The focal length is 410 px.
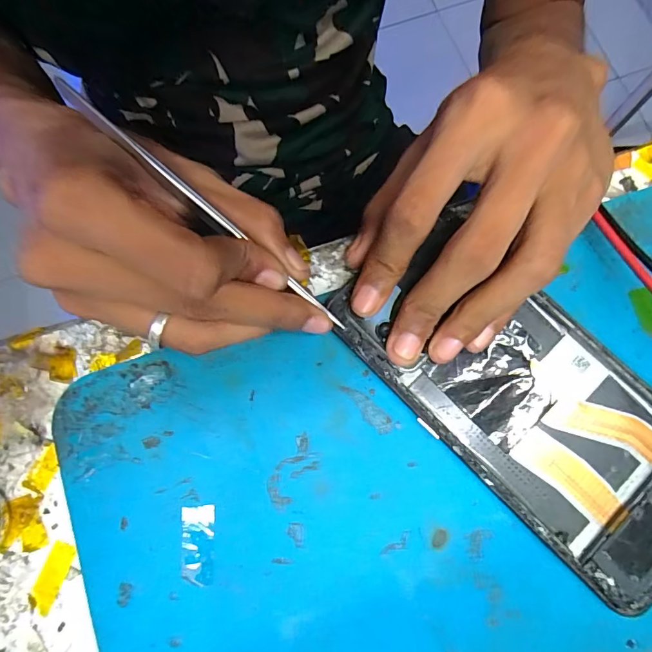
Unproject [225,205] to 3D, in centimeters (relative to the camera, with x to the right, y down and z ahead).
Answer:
(-3.7, -4.4, 15.1)

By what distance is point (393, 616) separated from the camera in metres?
0.151

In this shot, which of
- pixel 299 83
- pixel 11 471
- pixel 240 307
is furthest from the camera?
pixel 299 83

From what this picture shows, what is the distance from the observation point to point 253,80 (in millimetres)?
320

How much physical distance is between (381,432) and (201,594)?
9.0 cm

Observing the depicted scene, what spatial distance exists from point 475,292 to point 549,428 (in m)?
0.064

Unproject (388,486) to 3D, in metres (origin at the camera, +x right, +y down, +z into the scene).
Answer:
(0.024, 0.062, 0.160)

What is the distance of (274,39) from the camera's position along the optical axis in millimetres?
313

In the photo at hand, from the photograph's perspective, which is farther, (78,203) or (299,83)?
(299,83)

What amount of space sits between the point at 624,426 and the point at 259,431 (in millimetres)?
143

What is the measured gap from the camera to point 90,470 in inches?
6.39

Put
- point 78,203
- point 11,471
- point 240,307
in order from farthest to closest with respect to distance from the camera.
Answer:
point 11,471 > point 240,307 > point 78,203

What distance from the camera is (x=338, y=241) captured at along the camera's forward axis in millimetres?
183

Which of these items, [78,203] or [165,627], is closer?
[78,203]

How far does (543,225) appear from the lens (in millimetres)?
134

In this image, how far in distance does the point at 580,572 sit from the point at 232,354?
15.3 cm

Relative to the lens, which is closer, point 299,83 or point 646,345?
point 646,345

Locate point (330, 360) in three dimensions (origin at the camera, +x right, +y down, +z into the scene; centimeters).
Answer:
(0.2, 1.4, 17.0)

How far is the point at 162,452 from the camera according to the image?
0.164 m

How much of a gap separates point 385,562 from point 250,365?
92 mm

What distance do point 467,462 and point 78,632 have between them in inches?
6.24

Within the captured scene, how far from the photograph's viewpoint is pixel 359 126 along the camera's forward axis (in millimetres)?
427

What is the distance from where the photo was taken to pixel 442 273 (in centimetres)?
13.8
